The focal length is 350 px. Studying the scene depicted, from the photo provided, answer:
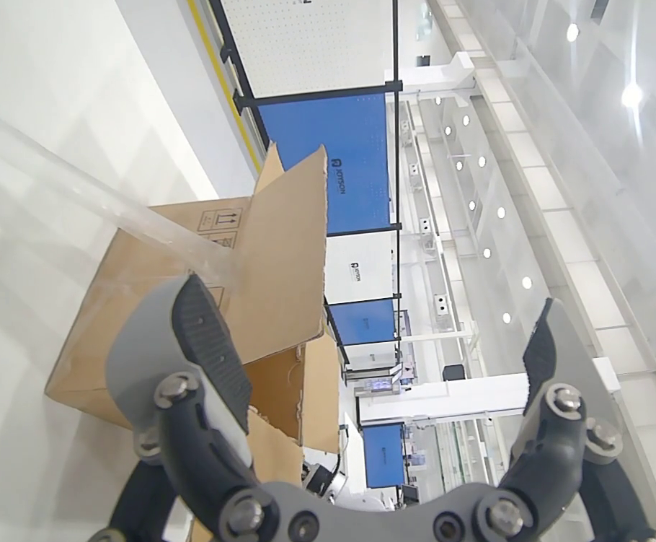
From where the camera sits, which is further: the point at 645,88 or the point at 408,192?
the point at 408,192

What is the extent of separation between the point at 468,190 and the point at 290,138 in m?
5.258

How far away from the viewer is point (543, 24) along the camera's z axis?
4879 millimetres

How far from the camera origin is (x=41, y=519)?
0.296 metres

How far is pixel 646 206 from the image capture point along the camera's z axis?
139.04 inches

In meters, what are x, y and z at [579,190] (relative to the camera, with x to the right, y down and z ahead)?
(3.628, -1.179, 4.533)

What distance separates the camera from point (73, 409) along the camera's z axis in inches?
13.69

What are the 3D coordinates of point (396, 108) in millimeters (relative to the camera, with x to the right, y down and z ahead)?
(522, -1240, 2613)

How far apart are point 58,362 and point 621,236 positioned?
17.752 ft

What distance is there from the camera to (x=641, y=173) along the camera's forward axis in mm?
3566

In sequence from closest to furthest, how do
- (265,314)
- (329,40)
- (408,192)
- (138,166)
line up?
(265,314)
(138,166)
(329,40)
(408,192)

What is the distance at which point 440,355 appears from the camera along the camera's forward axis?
20.884 feet

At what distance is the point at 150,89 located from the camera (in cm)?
53.0

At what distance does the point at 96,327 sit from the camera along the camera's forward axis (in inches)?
14.06

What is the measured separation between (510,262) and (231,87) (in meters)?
5.164

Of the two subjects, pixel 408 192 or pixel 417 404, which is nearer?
pixel 417 404

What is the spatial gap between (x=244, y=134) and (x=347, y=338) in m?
3.864

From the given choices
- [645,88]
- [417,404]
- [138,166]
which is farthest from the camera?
[417,404]

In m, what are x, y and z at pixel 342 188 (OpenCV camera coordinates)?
(0.144, -0.774, 3.254)

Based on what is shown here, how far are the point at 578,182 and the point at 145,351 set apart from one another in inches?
232.69

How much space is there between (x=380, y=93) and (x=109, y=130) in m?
2.460

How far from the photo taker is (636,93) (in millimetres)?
3483
